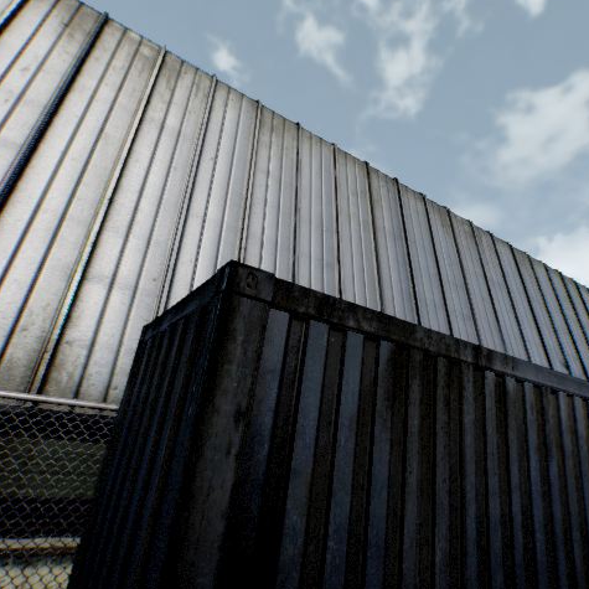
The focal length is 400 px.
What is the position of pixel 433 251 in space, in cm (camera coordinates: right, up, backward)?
(504, 158, -1392)

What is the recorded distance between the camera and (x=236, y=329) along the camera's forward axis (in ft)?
7.35

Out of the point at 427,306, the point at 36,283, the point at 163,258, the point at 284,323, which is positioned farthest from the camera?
the point at 427,306

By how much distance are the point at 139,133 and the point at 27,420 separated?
20.9 ft

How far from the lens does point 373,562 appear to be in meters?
2.42

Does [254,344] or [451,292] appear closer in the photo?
[254,344]

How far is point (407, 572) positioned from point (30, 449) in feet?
18.5

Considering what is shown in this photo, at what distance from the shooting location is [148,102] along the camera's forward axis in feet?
32.2

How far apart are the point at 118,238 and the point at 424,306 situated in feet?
28.7

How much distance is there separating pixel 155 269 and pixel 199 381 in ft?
20.8

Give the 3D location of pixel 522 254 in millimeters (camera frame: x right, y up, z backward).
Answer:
(10953, 1911, -18129)

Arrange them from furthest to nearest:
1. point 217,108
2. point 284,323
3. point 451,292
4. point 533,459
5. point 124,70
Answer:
point 451,292 → point 217,108 → point 124,70 → point 533,459 → point 284,323

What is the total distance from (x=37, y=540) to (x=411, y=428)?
5.32 metres

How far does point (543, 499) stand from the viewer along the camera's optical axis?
3394 millimetres

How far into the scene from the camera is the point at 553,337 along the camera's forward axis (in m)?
16.1

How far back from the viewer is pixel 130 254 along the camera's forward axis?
7.91m

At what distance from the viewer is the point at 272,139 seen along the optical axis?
11.8 metres

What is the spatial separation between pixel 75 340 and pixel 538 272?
1928 centimetres

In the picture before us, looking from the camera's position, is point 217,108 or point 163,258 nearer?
point 163,258

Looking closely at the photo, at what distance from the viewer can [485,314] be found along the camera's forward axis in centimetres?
1397

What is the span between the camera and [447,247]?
14.6 metres

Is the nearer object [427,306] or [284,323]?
[284,323]

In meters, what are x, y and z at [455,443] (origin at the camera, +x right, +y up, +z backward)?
(1.24, -1.14, -3.00)
